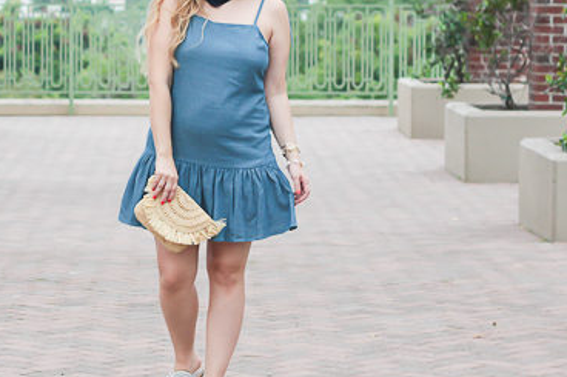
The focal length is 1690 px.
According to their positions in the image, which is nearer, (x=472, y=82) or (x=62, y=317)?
(x=62, y=317)

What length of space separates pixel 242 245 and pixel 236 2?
825 millimetres

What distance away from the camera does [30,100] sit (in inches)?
768

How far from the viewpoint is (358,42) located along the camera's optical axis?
1954 cm

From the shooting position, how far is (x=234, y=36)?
5.64m

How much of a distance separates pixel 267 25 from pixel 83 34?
13.9 meters

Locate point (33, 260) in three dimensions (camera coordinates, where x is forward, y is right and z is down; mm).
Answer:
(8974, -1334, 387)

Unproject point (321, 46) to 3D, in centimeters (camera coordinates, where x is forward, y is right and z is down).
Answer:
(1955, 44, -164)

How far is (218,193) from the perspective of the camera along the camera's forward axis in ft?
18.3

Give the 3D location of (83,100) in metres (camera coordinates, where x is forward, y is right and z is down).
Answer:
(19.58, -2.32, -1.02)

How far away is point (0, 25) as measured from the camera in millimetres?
19269

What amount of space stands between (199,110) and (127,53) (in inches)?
549

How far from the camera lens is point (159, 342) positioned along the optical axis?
6.89 metres

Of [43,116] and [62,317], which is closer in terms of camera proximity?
[62,317]

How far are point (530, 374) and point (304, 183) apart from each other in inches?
50.9

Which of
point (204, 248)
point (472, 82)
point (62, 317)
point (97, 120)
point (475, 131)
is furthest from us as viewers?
point (97, 120)

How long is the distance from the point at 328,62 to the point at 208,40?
14.1 m

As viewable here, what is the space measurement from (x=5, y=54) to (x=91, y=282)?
11541 millimetres

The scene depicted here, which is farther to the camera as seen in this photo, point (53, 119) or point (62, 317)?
point (53, 119)

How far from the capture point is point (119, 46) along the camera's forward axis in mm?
19371

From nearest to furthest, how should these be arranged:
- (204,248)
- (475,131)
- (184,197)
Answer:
(184,197) < (204,248) < (475,131)

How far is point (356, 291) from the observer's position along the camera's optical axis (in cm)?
816

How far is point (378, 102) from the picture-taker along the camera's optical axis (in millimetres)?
19801
